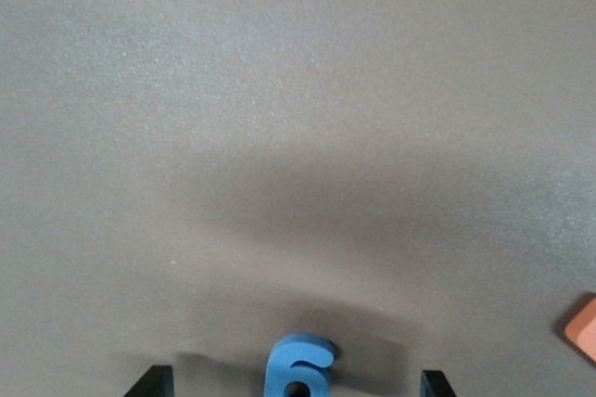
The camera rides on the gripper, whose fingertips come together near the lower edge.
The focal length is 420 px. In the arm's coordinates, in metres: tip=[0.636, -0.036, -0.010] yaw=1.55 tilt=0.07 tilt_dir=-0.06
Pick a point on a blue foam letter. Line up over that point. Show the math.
Blue foam letter: at (296, 378)
Where the gripper would land: (297, 389)
Offset right in the picture ≈ 0.002 m
Offset up in the picture ≈ 0.012 m
Picture right, in the arm's axes = (cos(yaw), sin(yaw)) = (cos(1.55), sin(1.55)) = (0.021, 1.000)
Picture up, in the arm's axes = (-sin(yaw), cos(yaw)) = (-1.000, 0.021)
Move = offset right × picture right + offset up × picture up = 0.002 × (0.021, 1.000) + 0.012 × (-1.000, 0.021) = (-0.012, 0.002) m
Goal = tip + move = (0.636, -0.036) + (-0.012, 0.002) = (0.624, -0.034) m
Length of the move = √((-0.012)² + 0.002²) = 0.012 m
Lined up before the move (within 0.02 m)? 0.012 < 0.02, so yes
